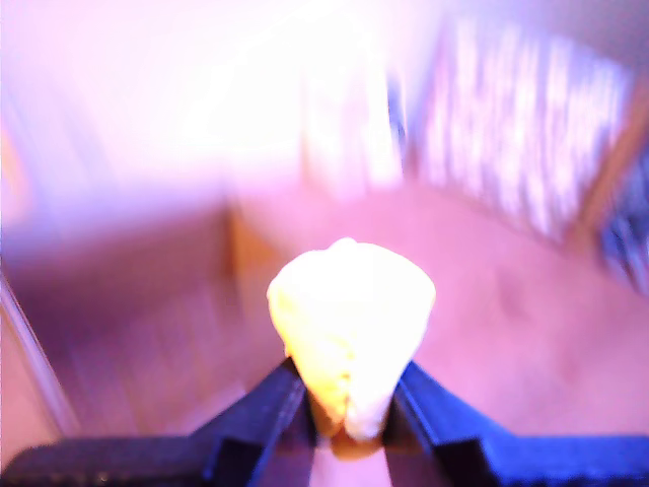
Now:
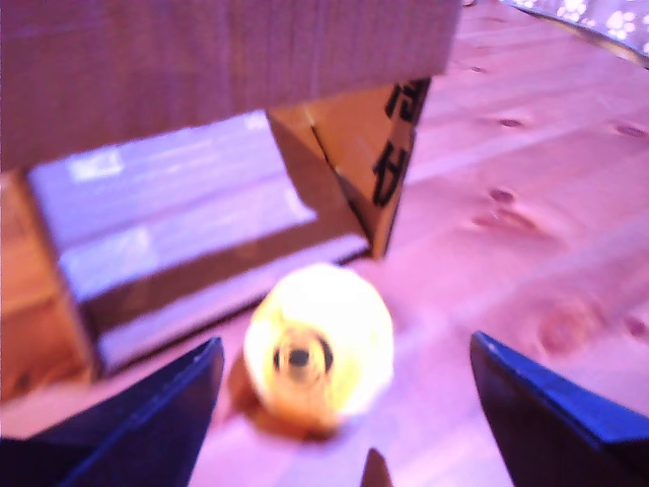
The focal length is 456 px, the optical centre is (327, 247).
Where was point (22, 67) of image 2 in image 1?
out of view
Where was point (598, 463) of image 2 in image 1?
on the gripper
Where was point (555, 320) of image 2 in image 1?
out of view
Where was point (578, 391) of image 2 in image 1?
on the gripper
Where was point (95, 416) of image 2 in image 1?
on the gripper
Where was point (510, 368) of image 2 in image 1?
on the gripper
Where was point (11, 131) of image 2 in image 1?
out of view
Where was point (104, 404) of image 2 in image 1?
on the gripper
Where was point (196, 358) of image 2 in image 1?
on the gripper
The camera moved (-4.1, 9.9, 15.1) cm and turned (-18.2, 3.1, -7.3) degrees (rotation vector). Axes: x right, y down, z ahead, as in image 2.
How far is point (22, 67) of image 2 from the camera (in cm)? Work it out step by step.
Same point in image 1: out of view, so can't triangulate
Depth ≈ 9.8 cm
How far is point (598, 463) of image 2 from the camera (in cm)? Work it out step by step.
Same point in image 1: it moves with the camera, so can't triangulate
Depth ≈ 7.4 cm
